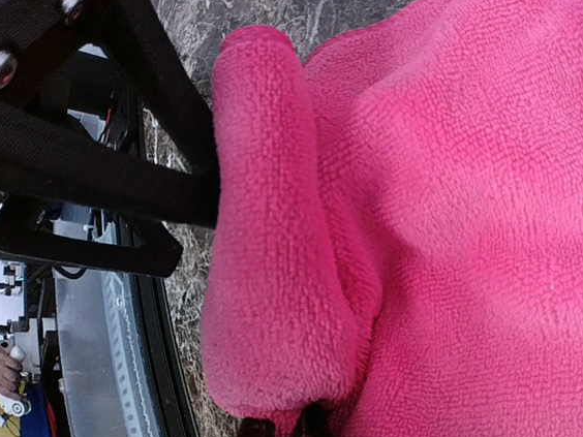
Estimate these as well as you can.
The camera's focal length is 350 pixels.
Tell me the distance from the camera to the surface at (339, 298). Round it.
About 3 in.
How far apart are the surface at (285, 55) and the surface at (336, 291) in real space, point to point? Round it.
About 2 in.
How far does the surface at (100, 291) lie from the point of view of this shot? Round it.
About 12 in.
